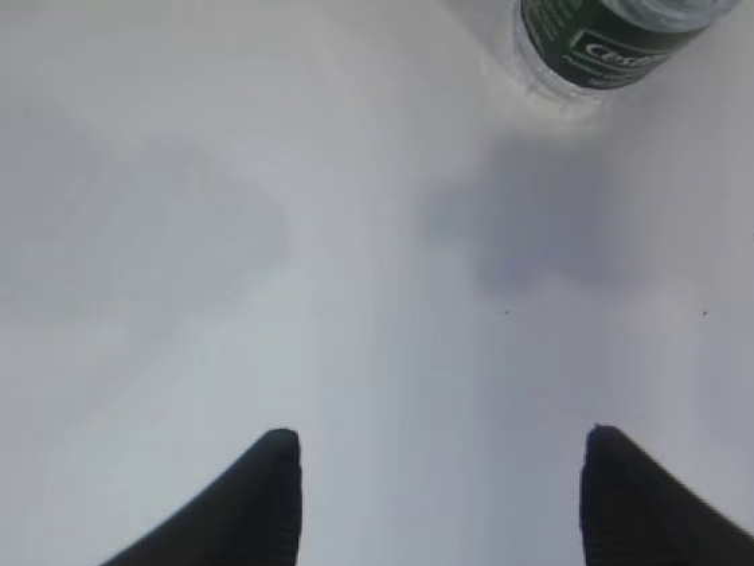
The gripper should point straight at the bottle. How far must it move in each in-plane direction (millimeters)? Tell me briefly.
Move 47 millimetres to the right and 72 millimetres up.

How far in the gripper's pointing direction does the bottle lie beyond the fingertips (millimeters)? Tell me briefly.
Close to 128 millimetres.

